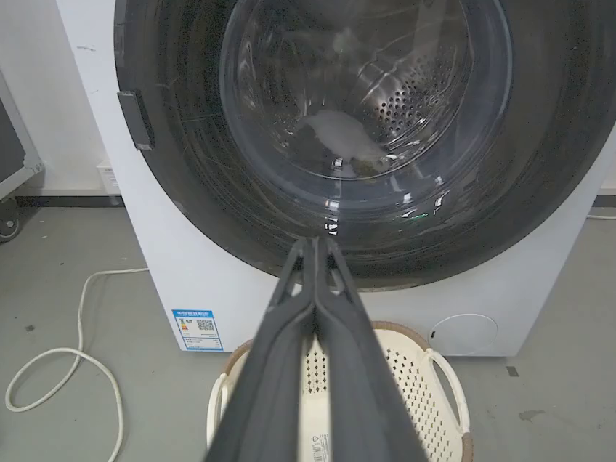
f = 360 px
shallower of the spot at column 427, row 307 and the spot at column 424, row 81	the spot at column 424, row 81
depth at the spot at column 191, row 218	44.3 centimetres
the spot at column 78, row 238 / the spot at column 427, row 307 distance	98.8 centimetres
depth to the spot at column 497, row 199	38.4 centimetres
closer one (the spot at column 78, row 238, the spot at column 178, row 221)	the spot at column 178, row 221
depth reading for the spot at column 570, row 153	34.1 centimetres
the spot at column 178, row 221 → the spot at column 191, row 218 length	5.2 centimetres
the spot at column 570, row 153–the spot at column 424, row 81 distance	17.1 centimetres
